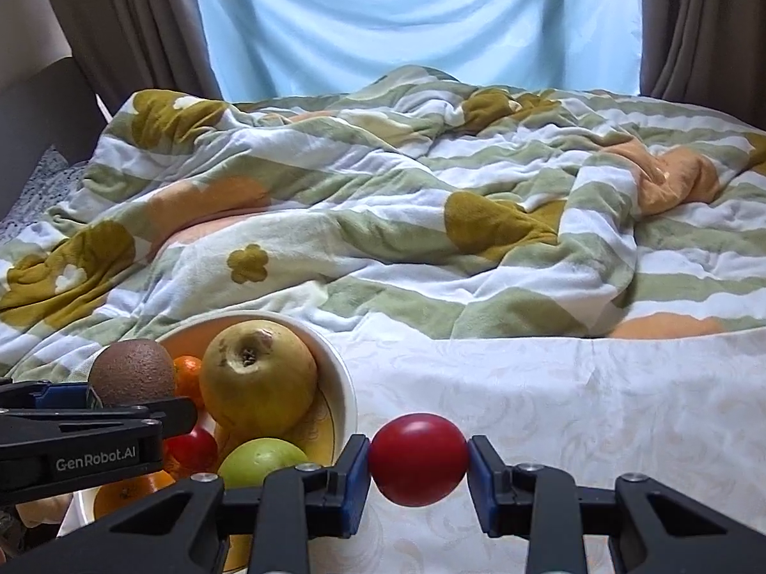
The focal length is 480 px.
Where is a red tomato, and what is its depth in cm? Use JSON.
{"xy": [419, 458], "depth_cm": 13.0}
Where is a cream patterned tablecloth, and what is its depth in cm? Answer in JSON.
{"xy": [633, 401], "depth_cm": 27.0}
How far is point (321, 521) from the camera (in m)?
0.095
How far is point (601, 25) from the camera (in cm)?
108.9
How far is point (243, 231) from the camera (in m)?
0.699
